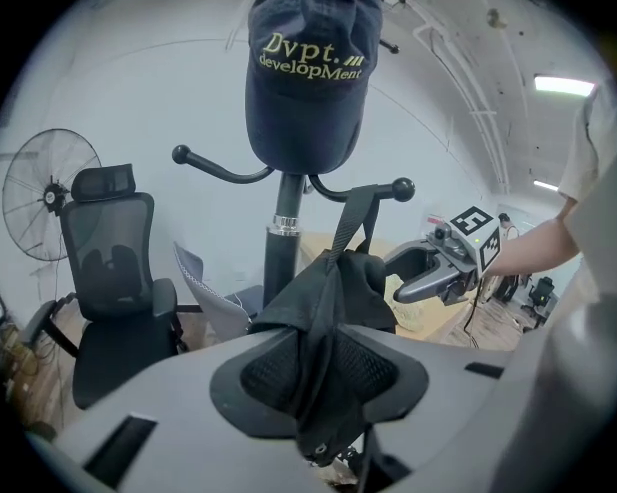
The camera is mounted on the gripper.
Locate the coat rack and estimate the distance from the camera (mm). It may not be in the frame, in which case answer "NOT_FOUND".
(x=283, y=245), 200 millimetres
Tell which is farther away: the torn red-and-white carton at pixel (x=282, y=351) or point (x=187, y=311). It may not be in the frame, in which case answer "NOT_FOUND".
NOT_FOUND
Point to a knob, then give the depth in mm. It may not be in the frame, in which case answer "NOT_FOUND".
(x=402, y=190), 111 millimetres
